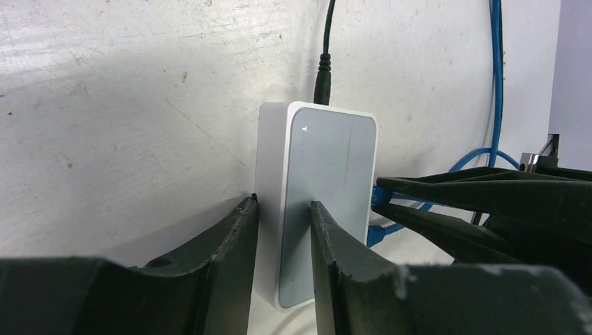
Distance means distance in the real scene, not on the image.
Can you measure the spot at pixel (496,183) to the spot at pixel (257,297)?
Answer:
Approx. 0.138 meters
closest to cam between the spot at pixel (496,183) and the spot at pixel (105,255)?
Answer:
The spot at pixel (105,255)
Camera-to-spot at pixel (433,49) range?
Answer:
Approx. 0.247 meters
Nearer to camera: the spot at pixel (378,74), or the spot at pixel (311,279)?
Answer:
The spot at pixel (311,279)
